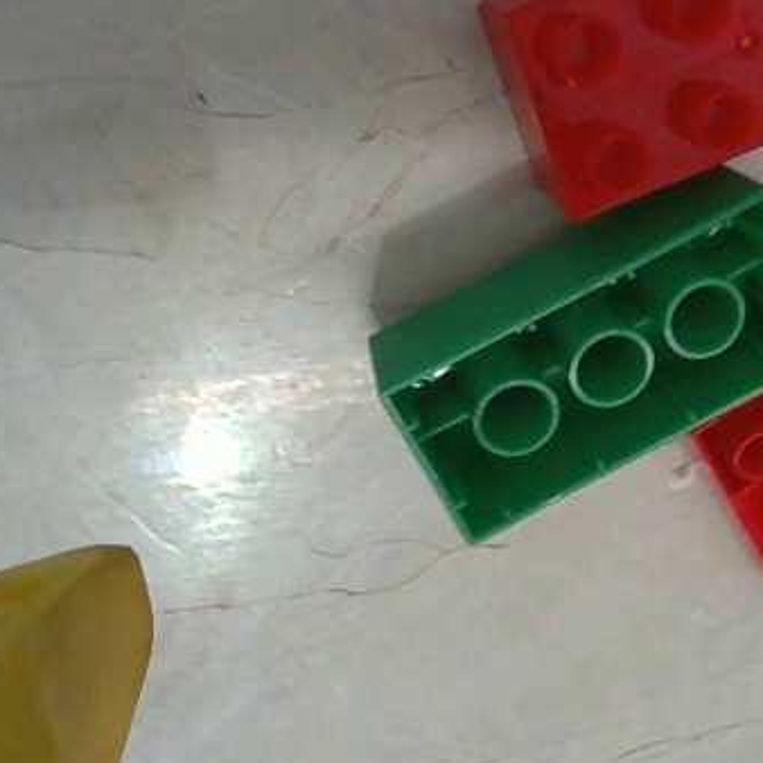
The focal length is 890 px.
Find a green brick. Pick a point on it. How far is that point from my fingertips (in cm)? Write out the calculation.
Where the fingertips would meet: at (486, 591), depth ~ 9.3 cm
Green brick: at (660, 314), depth ~ 13.3 cm
Ahead = object depth - fingertip depth = 13.3 - 9.3 = 4.0 cm
Right of the fingertips ~ 2.6 cm
Down from the fingertips ~ -2.6 cm
Total distance = sqrt(ahead**2 + right**2 + down**2) = sqrt(4.0**2 + 2.6**2 + (-2.6)**2) = 5.4 cm
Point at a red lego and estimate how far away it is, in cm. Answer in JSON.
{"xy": [669, 55], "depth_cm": 12.2}
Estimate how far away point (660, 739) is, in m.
0.193
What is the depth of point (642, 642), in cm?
18.3
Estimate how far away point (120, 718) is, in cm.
8.7
